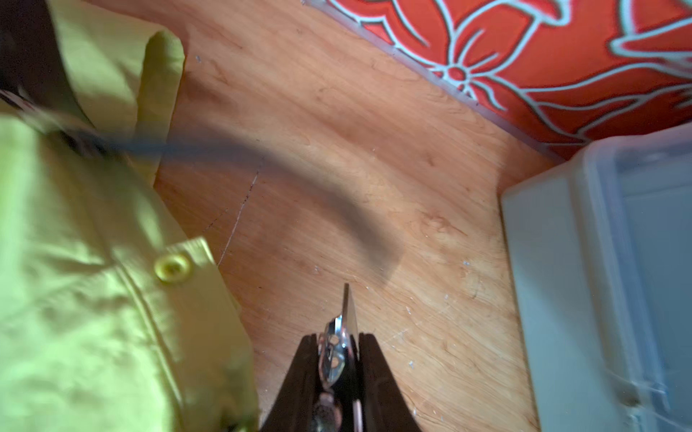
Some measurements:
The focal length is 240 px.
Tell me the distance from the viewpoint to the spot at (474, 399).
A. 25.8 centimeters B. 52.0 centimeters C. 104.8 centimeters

A

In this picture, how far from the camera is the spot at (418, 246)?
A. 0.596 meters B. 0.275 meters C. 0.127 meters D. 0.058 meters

B

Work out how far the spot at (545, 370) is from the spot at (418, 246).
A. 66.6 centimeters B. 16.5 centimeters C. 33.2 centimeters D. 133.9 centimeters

B

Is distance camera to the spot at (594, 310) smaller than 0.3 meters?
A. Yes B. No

A

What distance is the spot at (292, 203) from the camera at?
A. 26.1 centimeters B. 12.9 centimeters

A

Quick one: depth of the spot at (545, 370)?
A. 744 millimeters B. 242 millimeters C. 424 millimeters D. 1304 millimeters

B

